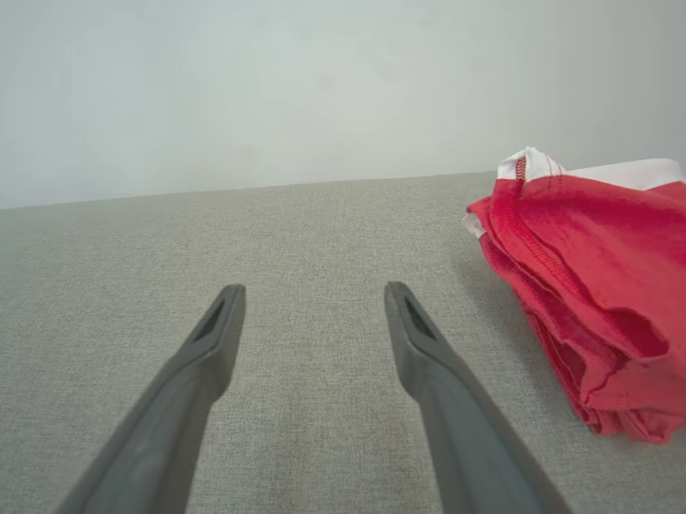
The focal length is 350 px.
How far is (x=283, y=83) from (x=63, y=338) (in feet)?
1.55

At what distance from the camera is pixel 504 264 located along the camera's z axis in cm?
20.7

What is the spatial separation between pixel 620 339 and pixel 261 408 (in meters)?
0.18

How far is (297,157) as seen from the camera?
0.62m

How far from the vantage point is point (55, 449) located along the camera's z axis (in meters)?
0.18

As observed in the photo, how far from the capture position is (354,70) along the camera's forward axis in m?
0.55

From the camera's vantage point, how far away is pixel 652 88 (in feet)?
1.88

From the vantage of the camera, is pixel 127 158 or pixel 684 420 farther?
pixel 127 158

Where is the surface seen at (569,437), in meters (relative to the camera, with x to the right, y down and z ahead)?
(0.116, 0.093, 0.175)

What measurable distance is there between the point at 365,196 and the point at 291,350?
236mm

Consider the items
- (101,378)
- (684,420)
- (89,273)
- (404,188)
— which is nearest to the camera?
(684,420)

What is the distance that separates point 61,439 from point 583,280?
29.3cm

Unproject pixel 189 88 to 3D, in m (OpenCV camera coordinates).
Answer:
(-0.241, -0.264, 0.556)

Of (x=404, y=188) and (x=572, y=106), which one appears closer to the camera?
(x=404, y=188)

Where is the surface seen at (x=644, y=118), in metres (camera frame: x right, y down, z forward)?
(0.498, -0.229, 0.598)

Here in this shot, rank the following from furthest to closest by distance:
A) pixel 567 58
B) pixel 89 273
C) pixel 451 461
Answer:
pixel 567 58, pixel 89 273, pixel 451 461

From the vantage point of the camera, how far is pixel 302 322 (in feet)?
0.78

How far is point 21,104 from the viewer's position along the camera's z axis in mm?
553

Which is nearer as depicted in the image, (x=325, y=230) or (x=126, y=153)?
(x=325, y=230)

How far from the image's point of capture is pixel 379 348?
0.22 metres

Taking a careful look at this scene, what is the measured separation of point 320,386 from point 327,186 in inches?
11.66

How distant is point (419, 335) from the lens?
8.8 centimetres

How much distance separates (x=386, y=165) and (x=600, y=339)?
1.695ft
